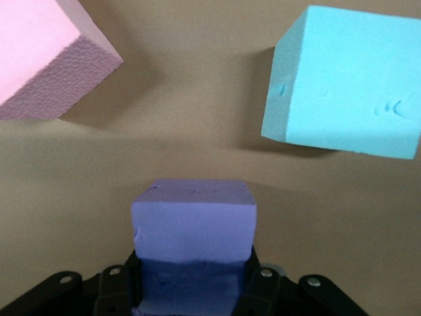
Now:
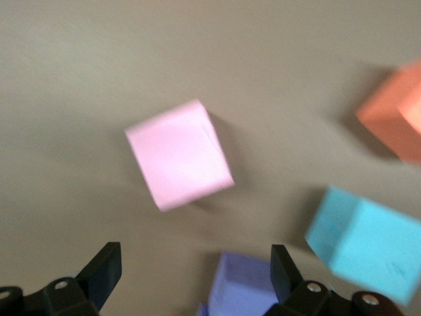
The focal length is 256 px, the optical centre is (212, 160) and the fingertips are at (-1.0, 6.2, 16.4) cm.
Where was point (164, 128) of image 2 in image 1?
out of view
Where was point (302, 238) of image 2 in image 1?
[260, 137]
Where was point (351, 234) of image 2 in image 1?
[301, 66]
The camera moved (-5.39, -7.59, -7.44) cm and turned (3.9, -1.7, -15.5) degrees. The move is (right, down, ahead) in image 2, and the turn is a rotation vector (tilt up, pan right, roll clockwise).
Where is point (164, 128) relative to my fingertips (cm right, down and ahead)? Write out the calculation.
Same point in image 1: out of view, so can't triangulate
Estimated depth ≈ 18.7 cm
Right of the camera = (x − centre x) × depth / focal length = (164 − 212) × 18.7 / 256 = -3.5 cm
Down from the camera = (y − centre y) × depth / focal length = (128 − 160) × 18.7 / 256 = -2.3 cm
Offset = (right, down, depth) − fingertips = (-3.5, -2.3, 18.7) − (-1.0, 6.2, 16.4) = (-2.5, -8.5, 2.3) cm
Would closing now pinch that exact spot? no
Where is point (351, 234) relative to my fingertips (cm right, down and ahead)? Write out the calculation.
Same point in image 1: (301, 66)
Lens distortion: small
Corrected for the turn = (301, 66) rotated by (-3.9, 1.7, 15.5) degrees = (327, 112)
Shift in y = 112 − 234 = -122 px
Pixels from centre = 112 − 160 = -48 px
Depth = (focal length × move down − pixels from centre × move ahead) / shift = (256 × (-7.59) − (-48) × (-7.44)) / (-122) = (-1943.04 − 357.12) / (-122) = -2300.16 / (-122) = 18.9 cm
Right of the camera = (x − centre x) × depth / focal length = (351 − 212) × 18.9 / 256 = 10.3 cm
Down from the camera = (y − centre y) × depth / focal length = (234 − 160) × 18.9 / 256 = 5.5 cm
Offset = (right, down, depth) − fingertips = (10.3, 5.5, 18.9) − (-1.0, 6.2, 16.4) = (11.3, -0.7, 2.5) cm
Would closing now pinch that exact spot? no
